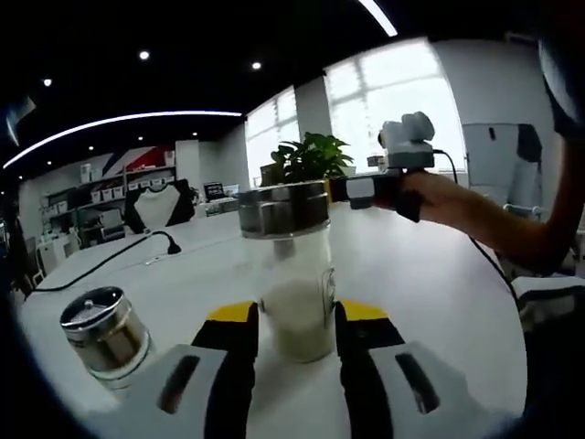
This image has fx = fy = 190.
Camera-wise, the surface at (329, 129) or the surface at (415, 361), which is closer? -> surface at (415, 361)
What's the distance to the surface at (143, 284) from the camera position? Answer in centimetres. Just the number. -> 23.0
Guess how far the surface at (437, 197) is from the lens. Answer in centimetres. Just the number. -> 17.6
Which of these is closer to the viewer: the surface at (248, 140) or the surface at (319, 225)? -> surface at (319, 225)
What's the camera's distance to the surface at (175, 150)? Answer in centimetres. Just the number. -> 396.8
Measure the straight-line distance from the surface at (329, 129) to the surface at (248, 140). Answer in centimetres. Just the number. -> 222.1
